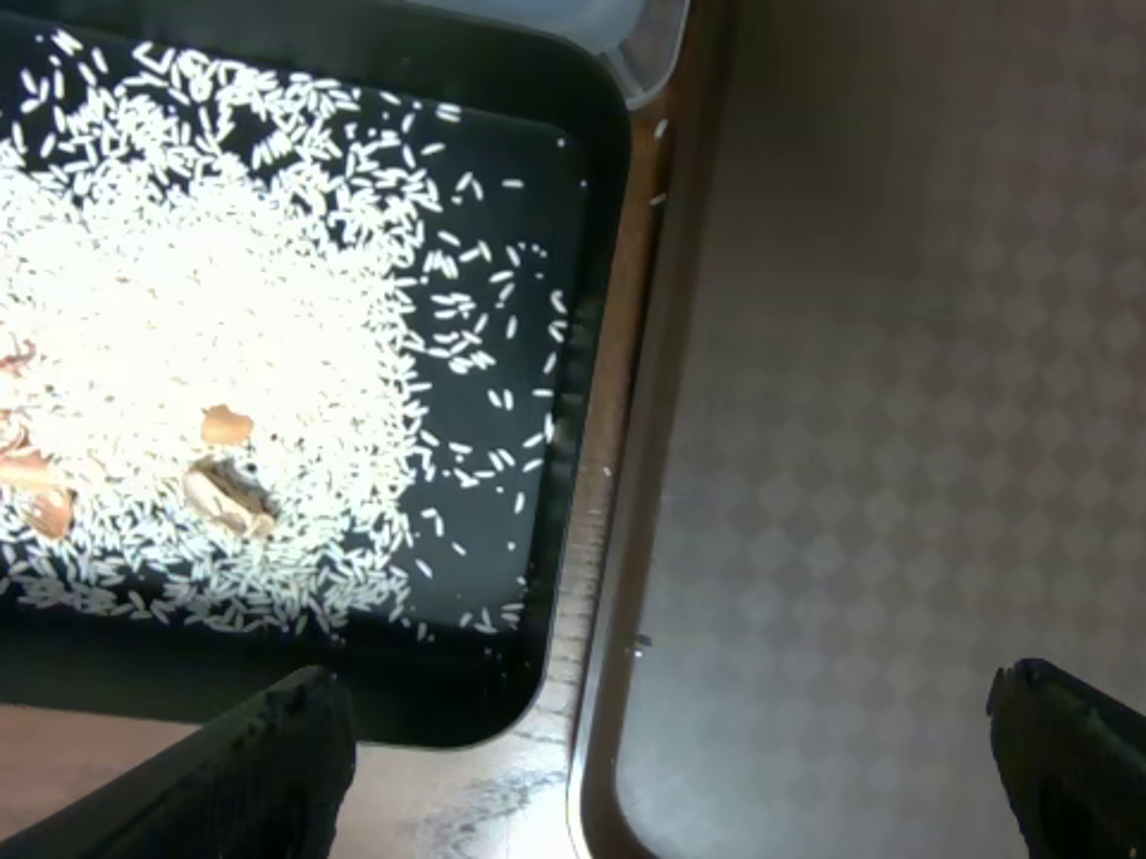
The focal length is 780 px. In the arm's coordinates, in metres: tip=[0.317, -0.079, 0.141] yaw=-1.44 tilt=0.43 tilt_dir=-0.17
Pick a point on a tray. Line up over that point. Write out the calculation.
Tray: at (440, 681)
Where the gripper would land: (599, 518)
Offset right in the image ≈ -0.049 m
Offset up in the image ≈ -0.049 m
Image right, in the arm's axes = (cos(yaw), sin(yaw)) = (cos(-1.44), sin(-1.44)) = (0.130, -0.991)
Image up, in the arm's axes = (-sin(yaw), cos(yaw)) = (0.991, 0.130)
Move = offset right × image right + offset up × image up = -0.049 × (0.130, -0.991) + (-0.049) × (0.991, 0.130) = (-0.055, 0.042) m
Target = tip + move = (0.317, -0.079) + (-0.055, 0.042) = (0.262, -0.037) m
Length of the move = √((-0.055)² + 0.042²) = 0.069 m
Lined up before moving (within 0.02 m)? 0.069 ≥ 0.02, so no
